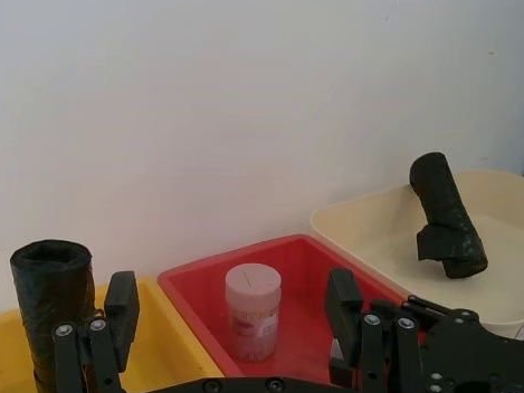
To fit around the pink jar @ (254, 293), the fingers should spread 2 inches.
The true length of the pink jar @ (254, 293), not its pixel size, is 4 inches.
